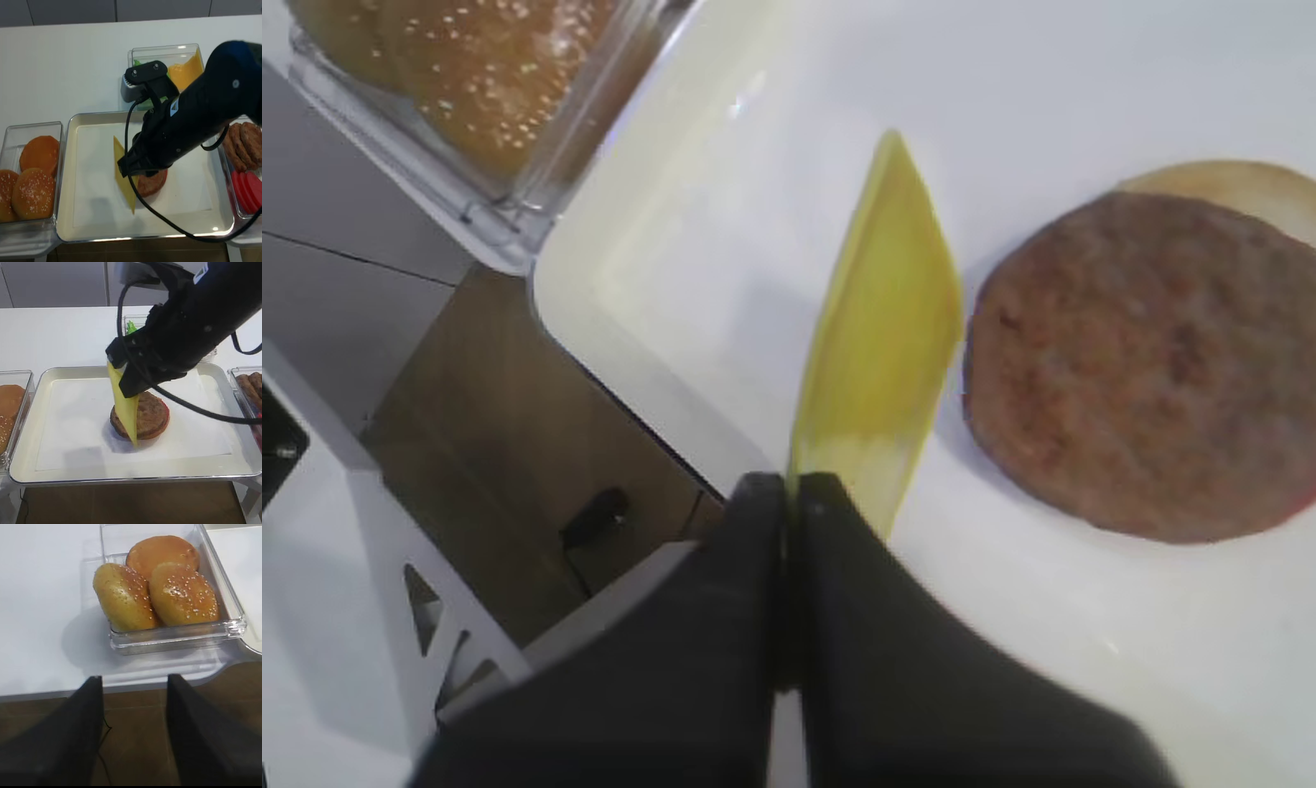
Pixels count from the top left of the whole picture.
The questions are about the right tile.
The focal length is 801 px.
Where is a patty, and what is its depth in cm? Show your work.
Location: (1142, 361)
Endpoints: (1140, 177), (1140, 535)
Apparent size = 535 − 177 = 358 px
True size ≈ 10.0 cm
Distance from the camera = focal length × true size / apparent size = 801 × 10.0 / 358 = 22.4 cm
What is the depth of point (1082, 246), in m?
0.211
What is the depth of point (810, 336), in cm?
27.5
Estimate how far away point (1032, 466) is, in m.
0.212
